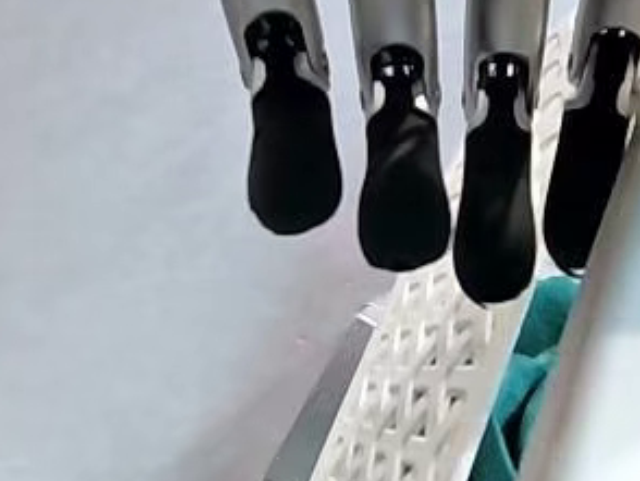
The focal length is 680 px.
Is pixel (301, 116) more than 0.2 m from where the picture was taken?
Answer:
no
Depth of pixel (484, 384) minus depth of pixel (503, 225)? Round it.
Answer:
~0.04 m
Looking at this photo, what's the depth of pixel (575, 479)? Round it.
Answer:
~0.08 m
